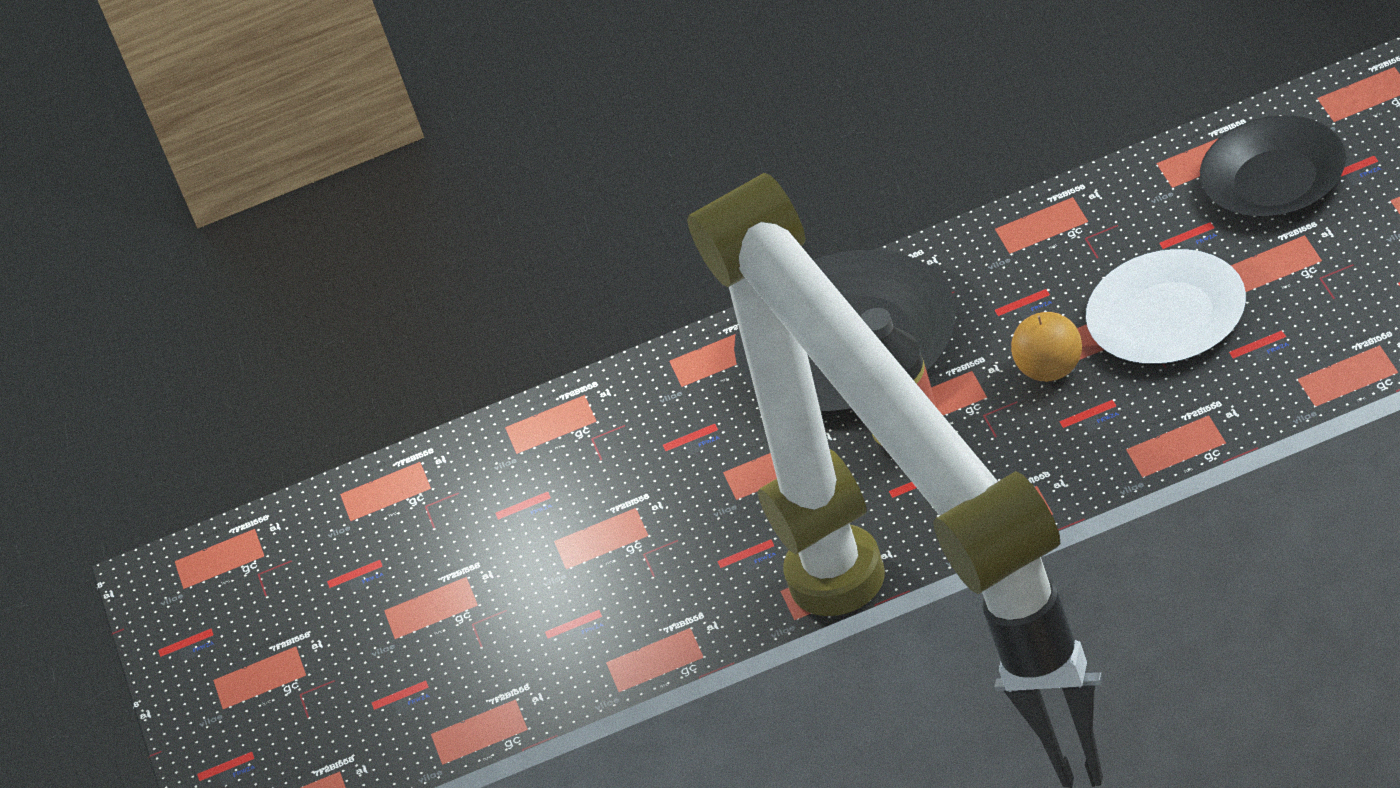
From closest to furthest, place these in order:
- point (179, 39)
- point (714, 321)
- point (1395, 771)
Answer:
point (1395, 771) < point (714, 321) < point (179, 39)

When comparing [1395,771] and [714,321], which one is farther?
[714,321]

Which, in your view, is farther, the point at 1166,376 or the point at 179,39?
the point at 179,39

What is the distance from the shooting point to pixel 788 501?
388.1cm

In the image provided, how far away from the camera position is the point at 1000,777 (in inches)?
148.40

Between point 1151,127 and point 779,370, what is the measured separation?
1977mm

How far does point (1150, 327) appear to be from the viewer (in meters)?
4.12

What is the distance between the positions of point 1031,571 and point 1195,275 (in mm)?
847

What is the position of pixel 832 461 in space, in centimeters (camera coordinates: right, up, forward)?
(12.1, -6.1, 389.9)

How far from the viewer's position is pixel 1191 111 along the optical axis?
560.3 centimetres

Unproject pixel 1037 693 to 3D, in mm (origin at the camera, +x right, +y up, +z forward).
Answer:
(274, -244, 3482)

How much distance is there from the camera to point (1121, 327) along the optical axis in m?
4.13

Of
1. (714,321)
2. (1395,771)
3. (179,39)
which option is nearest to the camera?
(1395,771)

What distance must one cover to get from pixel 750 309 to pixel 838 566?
0.38 m

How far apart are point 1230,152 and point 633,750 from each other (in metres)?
1.03

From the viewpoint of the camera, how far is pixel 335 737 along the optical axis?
4.01m

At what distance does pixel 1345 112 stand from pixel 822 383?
0.60 meters

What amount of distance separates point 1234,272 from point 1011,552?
34.20 inches

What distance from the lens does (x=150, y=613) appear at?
4.18 metres

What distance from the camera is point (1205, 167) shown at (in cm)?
424.1

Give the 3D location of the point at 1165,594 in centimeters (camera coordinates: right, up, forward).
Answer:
(40.1, -17.3, 368.6)

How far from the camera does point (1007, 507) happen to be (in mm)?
3346
